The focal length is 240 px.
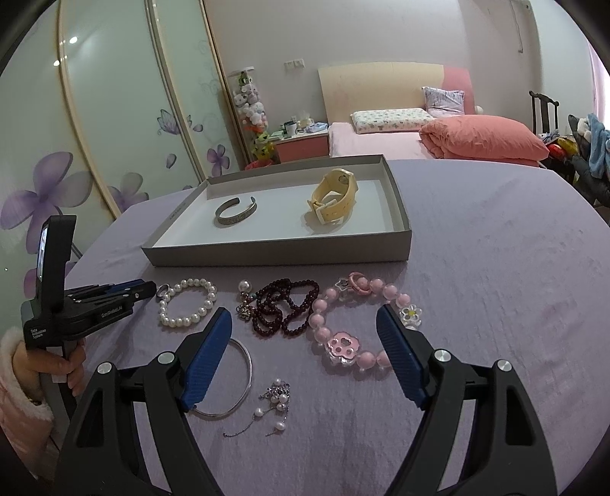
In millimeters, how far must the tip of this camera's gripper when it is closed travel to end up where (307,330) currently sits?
55

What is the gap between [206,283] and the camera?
9.07 inches

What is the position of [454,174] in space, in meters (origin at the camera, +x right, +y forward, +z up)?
(0.249, 0.322, 0.122)

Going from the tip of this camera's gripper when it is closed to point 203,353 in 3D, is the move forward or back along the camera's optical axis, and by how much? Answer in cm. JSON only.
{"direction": "back", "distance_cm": 5.2}

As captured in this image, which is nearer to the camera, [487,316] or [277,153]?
[487,316]

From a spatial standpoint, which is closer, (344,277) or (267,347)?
(267,347)

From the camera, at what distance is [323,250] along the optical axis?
212 millimetres

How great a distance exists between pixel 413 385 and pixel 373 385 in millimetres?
80

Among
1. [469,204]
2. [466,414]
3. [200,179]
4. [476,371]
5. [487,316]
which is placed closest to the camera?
[476,371]

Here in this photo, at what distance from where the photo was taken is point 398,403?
0.118 meters

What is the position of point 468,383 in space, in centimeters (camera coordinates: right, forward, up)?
(5.7, 5.7, -4.7)

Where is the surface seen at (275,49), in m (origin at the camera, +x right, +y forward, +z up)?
(-0.275, 1.557, 1.806)

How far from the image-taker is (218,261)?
0.249m

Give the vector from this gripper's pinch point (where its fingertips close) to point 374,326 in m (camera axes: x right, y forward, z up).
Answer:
(0.051, 0.038, -0.023)

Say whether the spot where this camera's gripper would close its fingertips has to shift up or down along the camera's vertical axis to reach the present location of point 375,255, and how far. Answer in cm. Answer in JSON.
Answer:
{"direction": "up", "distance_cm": 3.0}

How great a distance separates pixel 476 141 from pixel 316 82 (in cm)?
154.6

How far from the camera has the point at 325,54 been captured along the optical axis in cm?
156.3

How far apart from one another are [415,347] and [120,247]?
51.7 cm

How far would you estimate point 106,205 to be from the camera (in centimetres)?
74.2

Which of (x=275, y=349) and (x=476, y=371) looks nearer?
(x=476, y=371)

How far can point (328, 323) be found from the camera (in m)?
0.178

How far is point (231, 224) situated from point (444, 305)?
0.280 m

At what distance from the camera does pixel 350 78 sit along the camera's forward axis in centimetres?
164.8

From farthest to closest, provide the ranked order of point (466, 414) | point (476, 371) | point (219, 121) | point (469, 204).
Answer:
point (219, 121), point (469, 204), point (466, 414), point (476, 371)

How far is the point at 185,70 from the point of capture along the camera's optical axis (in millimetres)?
1205

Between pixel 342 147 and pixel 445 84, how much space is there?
134.4 cm

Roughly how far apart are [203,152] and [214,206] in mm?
1440
